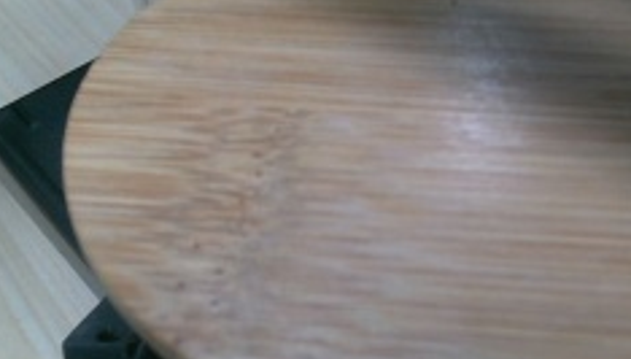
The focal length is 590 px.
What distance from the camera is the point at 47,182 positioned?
0.609ft

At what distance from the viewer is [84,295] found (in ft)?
0.571

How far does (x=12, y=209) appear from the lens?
0.197 meters

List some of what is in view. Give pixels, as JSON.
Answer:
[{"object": "wooden lid", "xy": [478, 198]}]

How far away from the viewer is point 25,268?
182 mm

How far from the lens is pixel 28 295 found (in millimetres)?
175

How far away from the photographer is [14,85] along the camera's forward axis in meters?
0.238

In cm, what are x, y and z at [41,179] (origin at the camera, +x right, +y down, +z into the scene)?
(-8.3, 0.0, 18.6)

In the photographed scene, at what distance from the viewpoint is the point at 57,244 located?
0.182 meters

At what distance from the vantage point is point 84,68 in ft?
0.741
